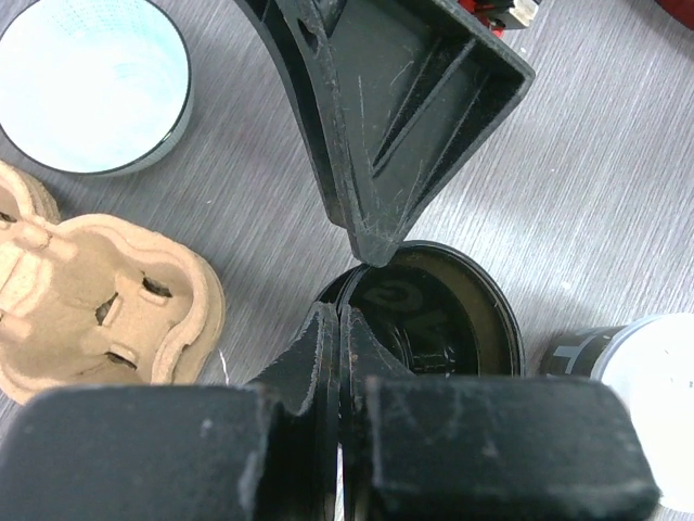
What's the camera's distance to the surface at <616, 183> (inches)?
11.9 in from the camera.
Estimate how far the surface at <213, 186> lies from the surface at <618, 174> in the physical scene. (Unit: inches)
Close to 11.4 in.
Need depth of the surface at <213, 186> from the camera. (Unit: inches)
Looks like 11.6 in.
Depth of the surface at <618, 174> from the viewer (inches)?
Close to 12.0 in.
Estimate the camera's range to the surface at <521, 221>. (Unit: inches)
Its depth is about 11.7 in.
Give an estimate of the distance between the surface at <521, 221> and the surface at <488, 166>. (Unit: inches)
About 1.8 in, straight-line.
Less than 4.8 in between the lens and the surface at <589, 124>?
Nope
